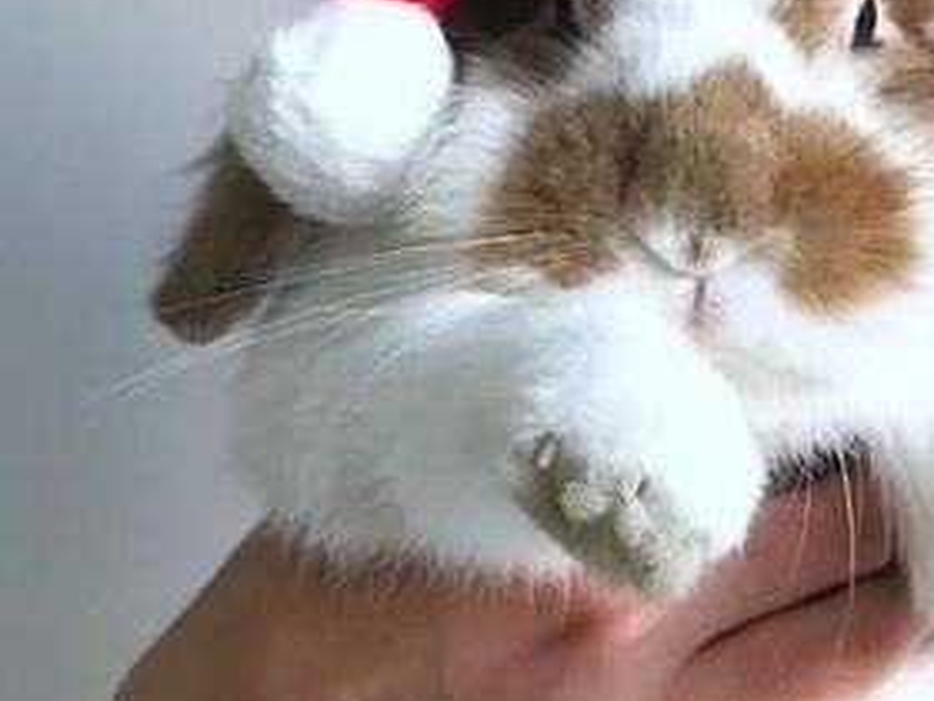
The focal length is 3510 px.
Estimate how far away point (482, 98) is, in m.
0.546
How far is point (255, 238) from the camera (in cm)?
57.7
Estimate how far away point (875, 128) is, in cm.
54.6
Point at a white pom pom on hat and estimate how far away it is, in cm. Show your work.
Pixel: (341, 105)
Endpoints: (278, 195), (415, 5)
Apparent size = √((415 − 278)² + (195 − 5)²) = 234 px
Real size ≈ 3.6 cm
Depth = focal length × real size ÷ apparent size = 3510 × 3.6 ÷ 234 = 54.0 cm
